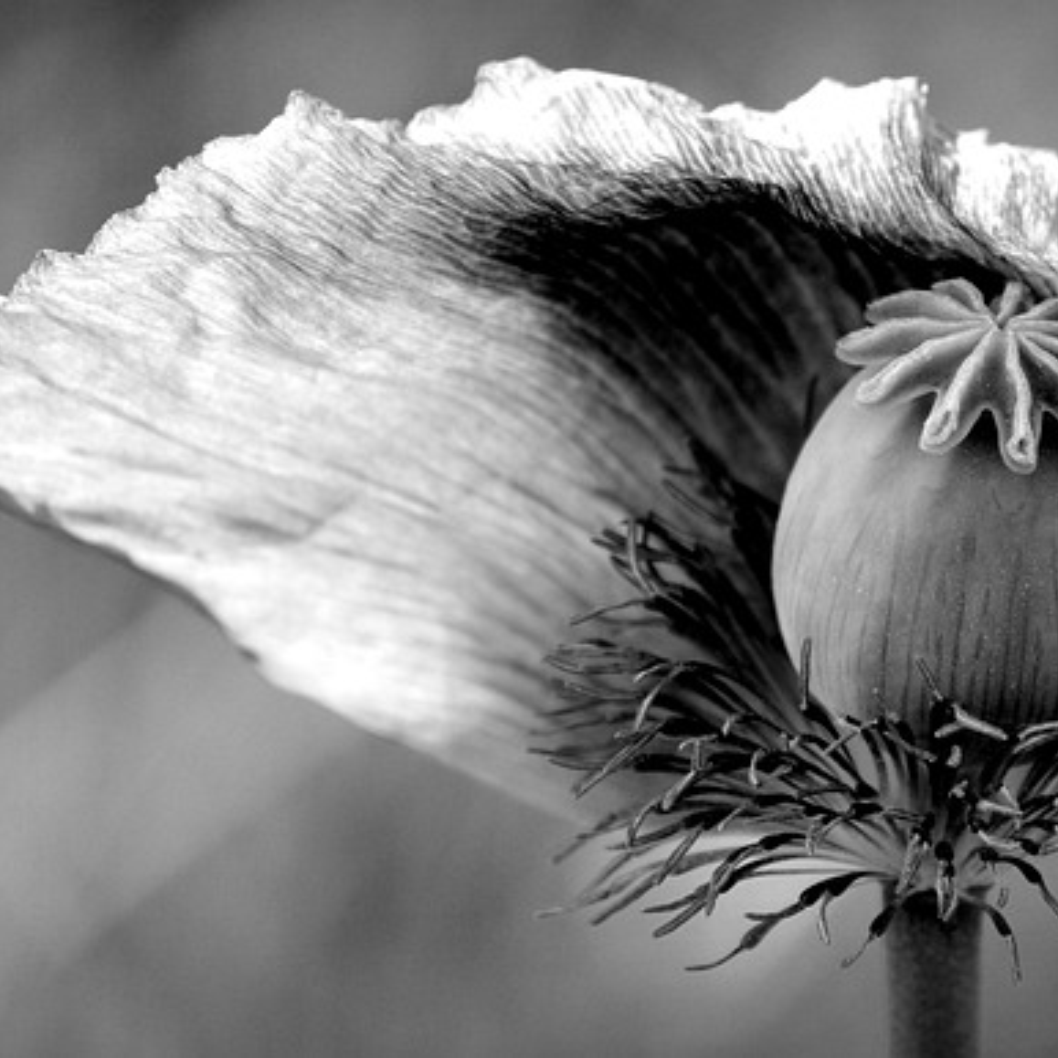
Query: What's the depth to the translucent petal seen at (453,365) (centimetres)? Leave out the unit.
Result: 24.6
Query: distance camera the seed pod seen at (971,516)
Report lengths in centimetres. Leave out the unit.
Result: 22.6
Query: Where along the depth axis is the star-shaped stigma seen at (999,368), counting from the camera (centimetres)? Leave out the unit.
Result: 22.8
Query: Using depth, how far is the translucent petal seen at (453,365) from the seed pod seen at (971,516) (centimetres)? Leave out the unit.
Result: 3.4
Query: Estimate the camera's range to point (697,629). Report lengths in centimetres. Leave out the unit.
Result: 24.4
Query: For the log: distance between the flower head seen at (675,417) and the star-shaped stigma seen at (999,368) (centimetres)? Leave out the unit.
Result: 2.8
